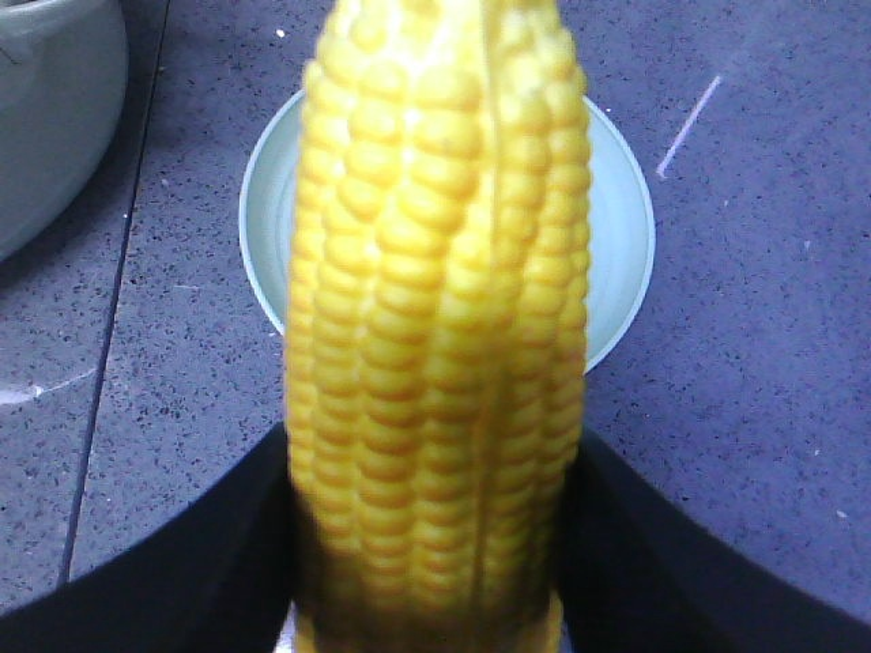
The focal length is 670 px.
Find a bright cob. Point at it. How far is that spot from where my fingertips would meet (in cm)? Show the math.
Where the fingertips would meet: at (437, 472), depth ≈ 12.0 cm
Bright cob: at (437, 316), depth ≈ 8.3 cm
Ahead = object depth - fingertip depth = 8.3 - 12.0 = -3.7 cm
Right of the fingertips ≈ 0.0 cm
Down from the fingertips ≈ -2.9 cm
Straight-line distance = √(ahead² + right² + down²) = √((-3.7)² + 0.0² + (-2.9)²) = 4.7 cm
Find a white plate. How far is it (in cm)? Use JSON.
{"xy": [621, 211], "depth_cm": 33.9}
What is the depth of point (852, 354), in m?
0.339
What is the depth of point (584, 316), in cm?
9.5
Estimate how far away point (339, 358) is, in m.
0.087
